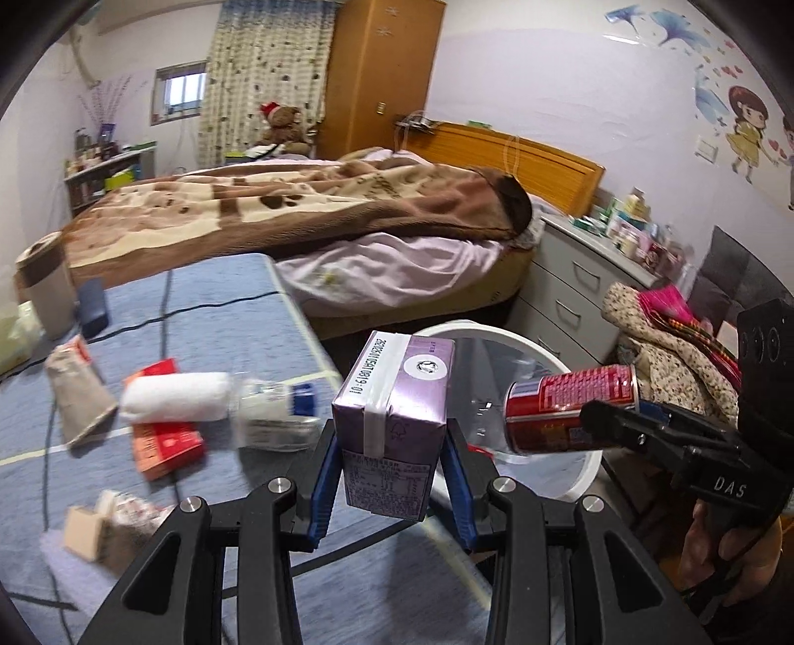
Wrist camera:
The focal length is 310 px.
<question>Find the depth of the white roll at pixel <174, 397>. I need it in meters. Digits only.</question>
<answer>0.187</answer>
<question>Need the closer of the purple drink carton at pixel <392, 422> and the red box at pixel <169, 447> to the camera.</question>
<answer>purple drink carton</answer>
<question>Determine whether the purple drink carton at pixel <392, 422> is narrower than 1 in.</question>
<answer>no</answer>
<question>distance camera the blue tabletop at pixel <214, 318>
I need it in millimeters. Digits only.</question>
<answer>312</answer>
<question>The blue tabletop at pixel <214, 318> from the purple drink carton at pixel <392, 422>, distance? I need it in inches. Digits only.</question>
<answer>12.1</answer>
